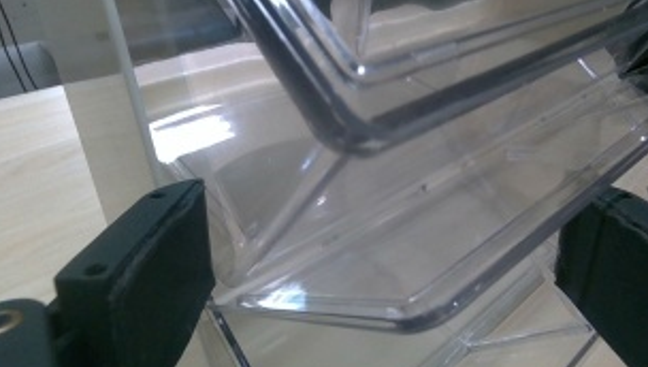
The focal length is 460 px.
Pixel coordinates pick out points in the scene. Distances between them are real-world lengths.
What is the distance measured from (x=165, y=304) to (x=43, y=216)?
281 millimetres

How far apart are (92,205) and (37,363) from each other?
0.967 feet

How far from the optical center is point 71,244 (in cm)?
29.5

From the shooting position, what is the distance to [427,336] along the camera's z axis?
26.1 cm

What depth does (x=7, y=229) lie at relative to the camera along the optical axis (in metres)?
0.301

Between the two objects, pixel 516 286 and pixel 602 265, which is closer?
pixel 602 265

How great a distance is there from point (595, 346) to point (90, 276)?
0.943 feet

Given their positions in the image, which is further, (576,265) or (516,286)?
(516,286)

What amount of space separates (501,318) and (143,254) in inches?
9.94

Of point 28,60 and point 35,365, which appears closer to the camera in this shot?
point 35,365

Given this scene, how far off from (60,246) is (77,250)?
1.1cm

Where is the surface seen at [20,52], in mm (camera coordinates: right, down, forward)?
(-897, -388, 1382)

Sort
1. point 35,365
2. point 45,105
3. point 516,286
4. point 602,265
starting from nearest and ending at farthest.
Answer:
point 35,365 < point 602,265 < point 516,286 < point 45,105

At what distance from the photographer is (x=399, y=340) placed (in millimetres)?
259

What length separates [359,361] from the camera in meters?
0.247

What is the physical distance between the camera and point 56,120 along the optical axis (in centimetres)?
39.3

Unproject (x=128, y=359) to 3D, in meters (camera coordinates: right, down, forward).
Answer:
(-0.028, 0.026, 0.068)

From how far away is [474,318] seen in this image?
0.895ft

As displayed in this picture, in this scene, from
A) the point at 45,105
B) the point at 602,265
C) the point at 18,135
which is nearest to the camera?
the point at 602,265

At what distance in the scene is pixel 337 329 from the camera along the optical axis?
0.261 metres

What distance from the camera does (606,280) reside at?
0.082 meters

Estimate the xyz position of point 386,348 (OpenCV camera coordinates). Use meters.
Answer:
(0.035, 0.091, 0.254)
